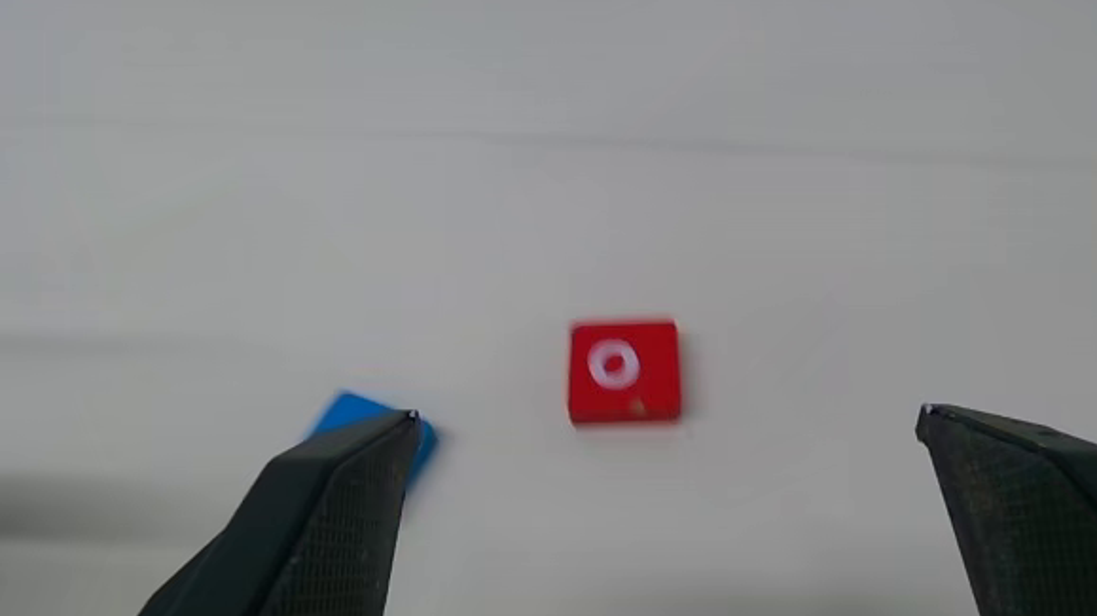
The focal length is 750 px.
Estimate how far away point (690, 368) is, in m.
0.226
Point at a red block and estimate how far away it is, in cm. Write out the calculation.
Pixel: (626, 374)
Edge pixels: (569, 373), (679, 369)
Apparent size = √((679 − 569)² + (373 − 369)²) = 110 px
Actual size ≈ 3.0 cm
Depth = focal length × actual size / apparent size = 750 × 3.0 / 110 = 20.5 cm
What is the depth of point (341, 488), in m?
0.074
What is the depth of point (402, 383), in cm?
22.3
